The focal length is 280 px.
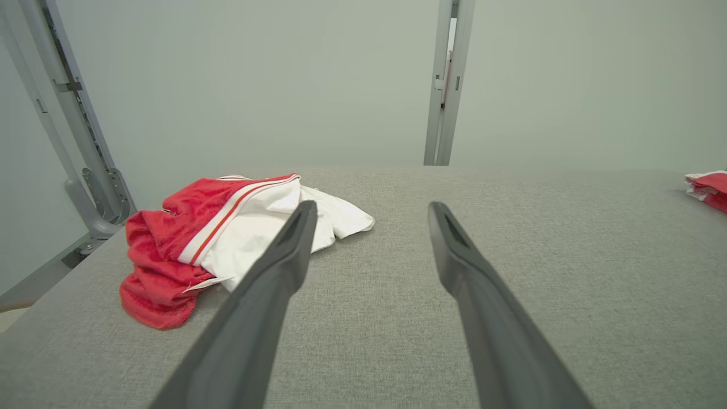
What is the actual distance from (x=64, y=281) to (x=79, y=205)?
0.692m

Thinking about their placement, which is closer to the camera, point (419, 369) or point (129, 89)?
point (419, 369)

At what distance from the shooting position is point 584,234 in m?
0.320

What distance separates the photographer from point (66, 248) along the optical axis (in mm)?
737

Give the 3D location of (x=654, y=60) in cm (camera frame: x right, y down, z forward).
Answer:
(76.8, -35.7, 69.4)

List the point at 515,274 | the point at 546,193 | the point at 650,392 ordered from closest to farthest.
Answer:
the point at 650,392
the point at 515,274
the point at 546,193

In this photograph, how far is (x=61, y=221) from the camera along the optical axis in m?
0.724

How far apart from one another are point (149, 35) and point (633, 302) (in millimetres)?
1042

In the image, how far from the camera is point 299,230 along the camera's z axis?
0.089 meters

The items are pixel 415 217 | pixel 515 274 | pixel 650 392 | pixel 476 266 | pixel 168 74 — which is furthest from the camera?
pixel 168 74

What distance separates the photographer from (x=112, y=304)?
0.247 metres

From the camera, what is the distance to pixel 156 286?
0.747ft

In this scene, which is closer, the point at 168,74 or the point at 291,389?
the point at 291,389

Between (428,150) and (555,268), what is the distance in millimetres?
587

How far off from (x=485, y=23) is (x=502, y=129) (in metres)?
0.279

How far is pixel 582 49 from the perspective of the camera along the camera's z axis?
68.7 cm

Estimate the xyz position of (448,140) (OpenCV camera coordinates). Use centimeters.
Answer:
(24.7, -15.9, 80.6)

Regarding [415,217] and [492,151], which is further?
[492,151]

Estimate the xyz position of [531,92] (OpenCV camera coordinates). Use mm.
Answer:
(451, -276, 739)

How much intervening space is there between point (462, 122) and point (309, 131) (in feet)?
1.417

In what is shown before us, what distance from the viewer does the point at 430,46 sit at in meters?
0.699

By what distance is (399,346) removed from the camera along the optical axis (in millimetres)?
214

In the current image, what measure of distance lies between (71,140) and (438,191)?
1026 millimetres
